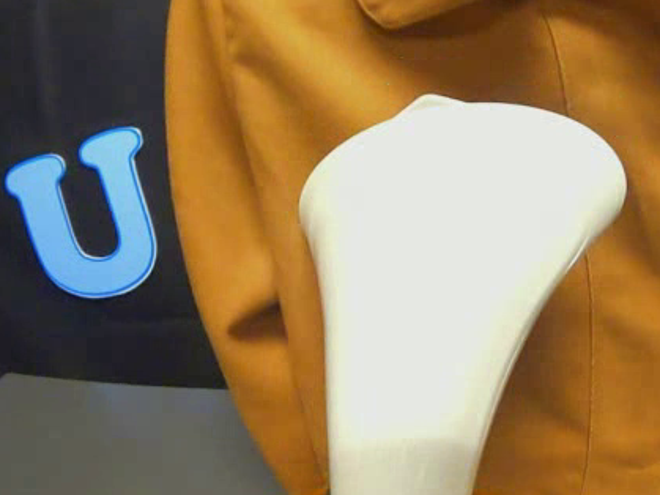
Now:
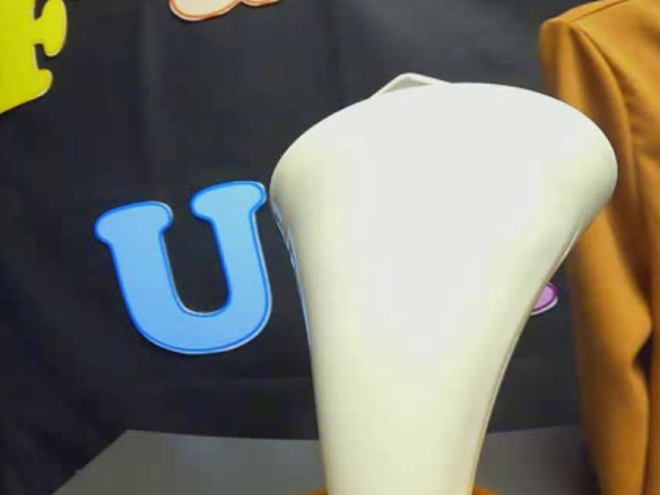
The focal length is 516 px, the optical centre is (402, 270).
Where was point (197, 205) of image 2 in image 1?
[85, 154]
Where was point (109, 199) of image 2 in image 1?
[14, 155]
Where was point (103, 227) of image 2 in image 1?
[11, 182]
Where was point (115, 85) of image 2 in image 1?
[16, 50]
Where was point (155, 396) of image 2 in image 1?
[71, 342]
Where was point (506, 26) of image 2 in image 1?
out of view
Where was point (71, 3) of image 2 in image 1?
out of view
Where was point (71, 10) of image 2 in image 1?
out of view
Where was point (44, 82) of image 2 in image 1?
out of view
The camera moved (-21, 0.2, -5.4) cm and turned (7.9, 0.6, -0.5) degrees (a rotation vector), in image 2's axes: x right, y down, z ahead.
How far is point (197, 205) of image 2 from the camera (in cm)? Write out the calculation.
Same point in image 1: (85, 154)
Lens distortion: too large to triangulate
Depth by eye ≈ 83.1 cm
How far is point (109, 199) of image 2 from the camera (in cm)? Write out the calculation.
Same point in image 1: (14, 155)
Lens distortion: too large to triangulate
Depth by eye ≈ 83.3 cm
